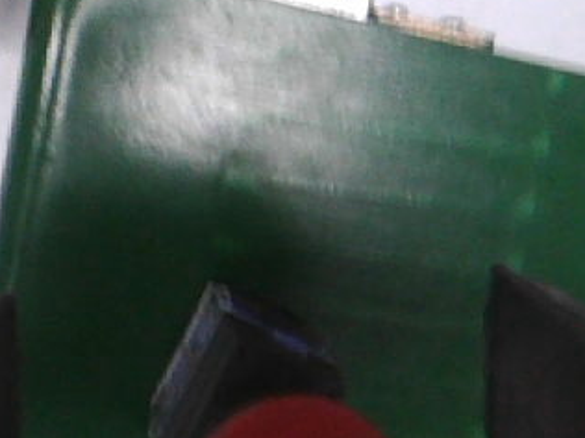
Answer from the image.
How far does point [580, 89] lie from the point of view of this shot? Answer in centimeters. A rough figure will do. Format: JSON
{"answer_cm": 23}
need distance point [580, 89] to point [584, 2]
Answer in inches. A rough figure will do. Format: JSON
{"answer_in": 3}
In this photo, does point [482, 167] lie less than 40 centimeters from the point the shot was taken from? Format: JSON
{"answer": true}
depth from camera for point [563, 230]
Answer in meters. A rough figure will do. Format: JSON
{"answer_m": 0.24}
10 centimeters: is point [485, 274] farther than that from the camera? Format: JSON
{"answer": true}
